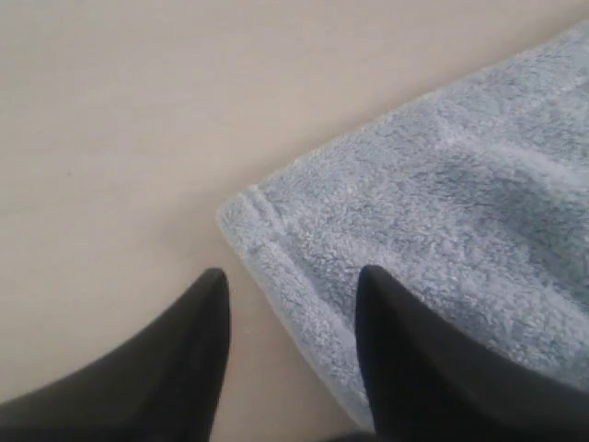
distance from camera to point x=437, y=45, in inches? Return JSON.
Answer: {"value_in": 8.3}
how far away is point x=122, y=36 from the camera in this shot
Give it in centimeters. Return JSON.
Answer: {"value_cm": 20.9}
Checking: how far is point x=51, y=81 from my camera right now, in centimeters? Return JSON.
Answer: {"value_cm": 20.3}
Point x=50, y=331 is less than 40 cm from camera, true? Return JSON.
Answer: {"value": true}
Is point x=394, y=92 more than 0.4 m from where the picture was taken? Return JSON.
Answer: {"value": false}
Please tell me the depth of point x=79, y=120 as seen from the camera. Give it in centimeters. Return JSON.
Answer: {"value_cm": 19.8}
